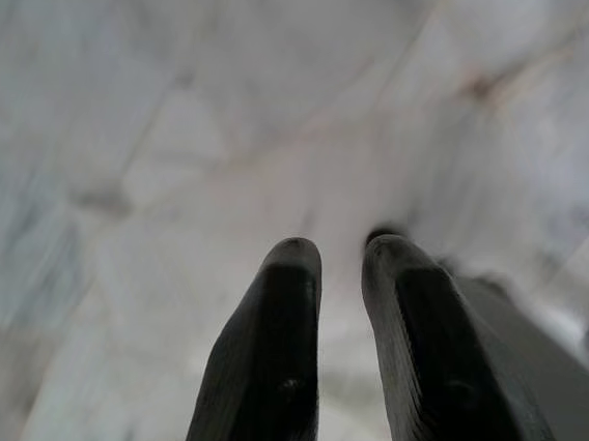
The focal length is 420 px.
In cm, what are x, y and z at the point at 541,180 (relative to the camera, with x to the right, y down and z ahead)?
(37.4, -6.1, 62.1)

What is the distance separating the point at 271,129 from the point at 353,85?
14.8cm

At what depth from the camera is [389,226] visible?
0.658m

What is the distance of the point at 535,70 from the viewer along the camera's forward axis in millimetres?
626

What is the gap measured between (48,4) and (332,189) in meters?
0.698

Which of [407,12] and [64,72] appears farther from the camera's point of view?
[64,72]

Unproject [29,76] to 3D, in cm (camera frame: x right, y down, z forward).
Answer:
(-52.9, -28.9, 86.0)

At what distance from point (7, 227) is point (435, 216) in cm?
79.3

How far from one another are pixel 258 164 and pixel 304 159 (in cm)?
7.5

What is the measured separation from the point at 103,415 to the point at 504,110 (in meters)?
0.884

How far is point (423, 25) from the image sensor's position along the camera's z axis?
648 millimetres

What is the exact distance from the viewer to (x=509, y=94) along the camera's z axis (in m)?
0.631

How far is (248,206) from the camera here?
0.691m

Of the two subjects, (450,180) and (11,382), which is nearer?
(450,180)

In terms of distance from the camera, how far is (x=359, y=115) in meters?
0.662

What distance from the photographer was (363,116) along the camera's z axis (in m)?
0.661

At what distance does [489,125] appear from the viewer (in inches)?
24.98

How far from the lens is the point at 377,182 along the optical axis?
0.660 metres

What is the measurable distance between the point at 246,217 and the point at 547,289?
0.477 meters

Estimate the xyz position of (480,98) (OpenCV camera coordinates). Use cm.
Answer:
(28.7, -18.8, 63.7)

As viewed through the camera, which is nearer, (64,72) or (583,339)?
(583,339)
